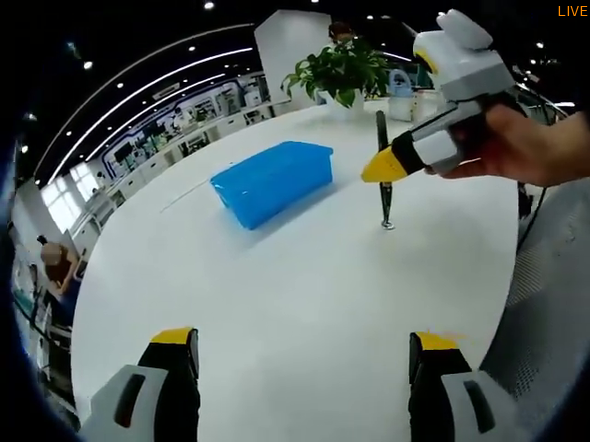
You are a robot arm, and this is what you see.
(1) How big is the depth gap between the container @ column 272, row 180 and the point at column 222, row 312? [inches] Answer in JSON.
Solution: {"estimate_in": 2.3}
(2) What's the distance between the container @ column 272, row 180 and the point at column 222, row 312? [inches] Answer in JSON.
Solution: {"estimate_in": 6.3}
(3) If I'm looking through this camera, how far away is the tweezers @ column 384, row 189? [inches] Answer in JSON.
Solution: {"estimate_in": 7.0}
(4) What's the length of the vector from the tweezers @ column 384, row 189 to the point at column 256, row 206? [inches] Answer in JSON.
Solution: {"estimate_in": 5.9}
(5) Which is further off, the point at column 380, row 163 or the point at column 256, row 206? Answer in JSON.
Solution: {"estimate": "point at column 256, row 206"}
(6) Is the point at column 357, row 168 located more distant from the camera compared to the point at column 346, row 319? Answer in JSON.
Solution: {"estimate": true}
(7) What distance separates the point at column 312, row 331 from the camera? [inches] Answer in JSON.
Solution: {"estimate_in": 5.6}
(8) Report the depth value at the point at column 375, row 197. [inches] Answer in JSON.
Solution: {"estimate_in": 9.8}
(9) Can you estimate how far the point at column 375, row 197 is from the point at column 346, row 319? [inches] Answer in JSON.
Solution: {"estimate_in": 6.7}
